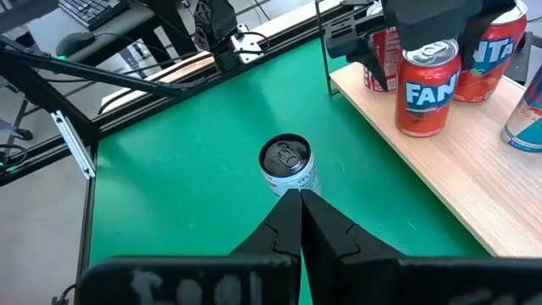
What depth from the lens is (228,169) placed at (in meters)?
0.498

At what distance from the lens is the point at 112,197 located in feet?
1.729

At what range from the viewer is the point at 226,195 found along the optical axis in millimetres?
465

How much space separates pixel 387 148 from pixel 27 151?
816mm

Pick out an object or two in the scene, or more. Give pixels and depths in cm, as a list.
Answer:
- red can (428,91): 31.9 cm

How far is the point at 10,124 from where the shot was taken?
95.97 inches

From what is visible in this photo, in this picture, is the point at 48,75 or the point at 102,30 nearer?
the point at 48,75

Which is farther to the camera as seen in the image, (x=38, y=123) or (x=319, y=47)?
(x=38, y=123)

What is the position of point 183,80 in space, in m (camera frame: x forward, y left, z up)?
(0.670, 0.217, 0.177)

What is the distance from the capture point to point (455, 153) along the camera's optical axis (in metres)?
0.359

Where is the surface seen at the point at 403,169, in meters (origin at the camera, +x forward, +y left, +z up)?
(0.413, -0.198, -0.024)

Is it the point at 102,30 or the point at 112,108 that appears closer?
the point at 112,108

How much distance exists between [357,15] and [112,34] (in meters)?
0.841

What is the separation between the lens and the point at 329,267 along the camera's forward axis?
6.7 centimetres

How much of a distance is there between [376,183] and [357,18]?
22.9 centimetres

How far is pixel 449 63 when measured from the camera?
0.980 feet

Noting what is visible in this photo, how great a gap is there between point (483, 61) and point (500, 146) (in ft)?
0.360

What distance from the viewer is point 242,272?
34 mm
